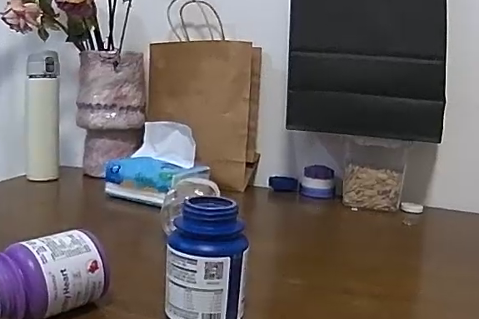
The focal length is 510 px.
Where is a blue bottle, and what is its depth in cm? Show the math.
Pixel: (205, 246)
Endpoints: (166, 263), (244, 266)
Size in the image = √((244 - 166)² + (266 - 263)²) = 78 px
Actual size ≈ 5.9 cm
Distance = focal length · actual size / size in the image = 510 · 5.9 / 78 = 38.6 cm
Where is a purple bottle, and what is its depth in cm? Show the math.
Pixel: (34, 280)
Endpoints: (33, 239), (51, 315)
Size in the image = √((51 - 33)² + (315 - 239)²) = 78 px
Actual size ≈ 6.0 cm
Distance = focal length · actual size / size in the image = 510 · 6.0 / 78 = 39.2 cm
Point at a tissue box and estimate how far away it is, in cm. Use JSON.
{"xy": [132, 178], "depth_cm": 77.3}
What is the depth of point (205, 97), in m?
0.902
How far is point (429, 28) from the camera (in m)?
0.674
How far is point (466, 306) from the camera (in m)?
0.444
